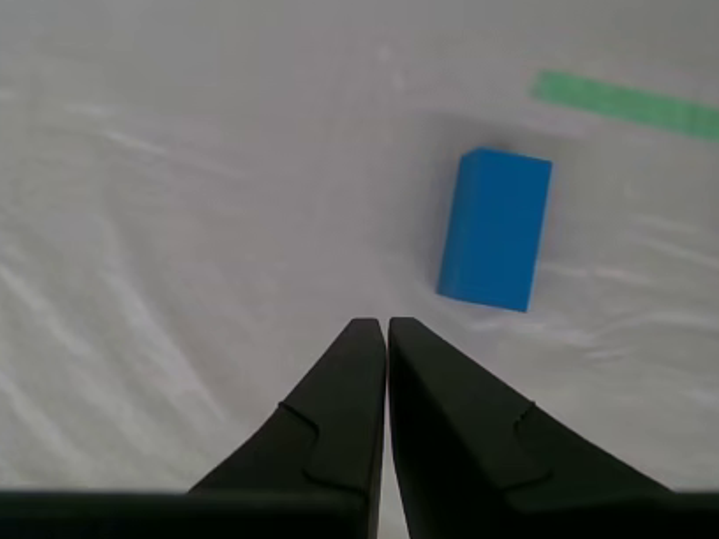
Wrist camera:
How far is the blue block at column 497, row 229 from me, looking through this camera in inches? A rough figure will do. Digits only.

14

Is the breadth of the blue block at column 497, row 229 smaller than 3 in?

yep

